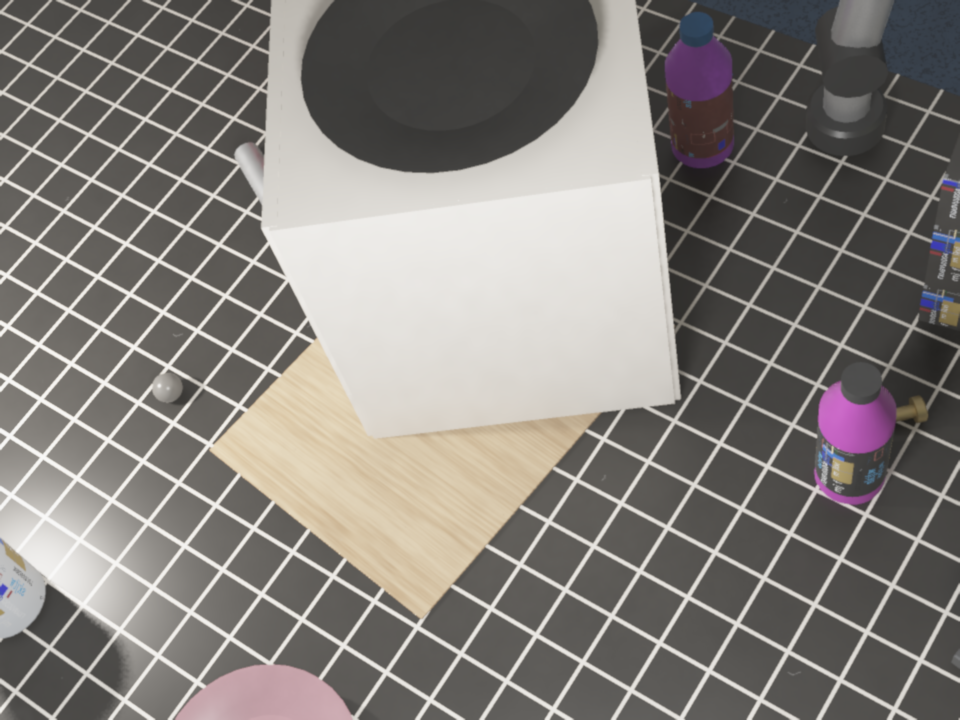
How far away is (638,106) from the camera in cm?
103.0

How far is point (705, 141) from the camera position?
1.369 meters

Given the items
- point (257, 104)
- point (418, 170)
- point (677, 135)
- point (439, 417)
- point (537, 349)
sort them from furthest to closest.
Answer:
point (257, 104) → point (677, 135) → point (439, 417) → point (537, 349) → point (418, 170)

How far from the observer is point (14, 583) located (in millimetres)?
1231

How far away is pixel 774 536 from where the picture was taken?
1201 mm

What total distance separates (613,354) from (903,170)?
14.90 inches

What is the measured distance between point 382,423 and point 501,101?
0.357m

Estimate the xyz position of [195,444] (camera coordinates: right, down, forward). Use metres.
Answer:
(-0.267, 0.079, 1.342)

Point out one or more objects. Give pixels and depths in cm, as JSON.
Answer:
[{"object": "bottle", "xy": [700, 94], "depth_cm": 131.1}, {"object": "ball", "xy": [167, 387], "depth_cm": 134.9}]

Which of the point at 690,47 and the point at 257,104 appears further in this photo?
the point at 257,104

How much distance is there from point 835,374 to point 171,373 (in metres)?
0.616

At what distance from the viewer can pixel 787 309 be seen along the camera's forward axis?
4.294 feet

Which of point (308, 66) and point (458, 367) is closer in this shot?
point (308, 66)

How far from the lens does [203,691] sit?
1193 mm

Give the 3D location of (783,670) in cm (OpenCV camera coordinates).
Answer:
(24.3, 24.8, 114.3)

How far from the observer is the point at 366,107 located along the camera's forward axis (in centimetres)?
106.5

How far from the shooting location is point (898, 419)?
122.1 cm

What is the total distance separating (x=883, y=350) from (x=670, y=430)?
0.203 meters
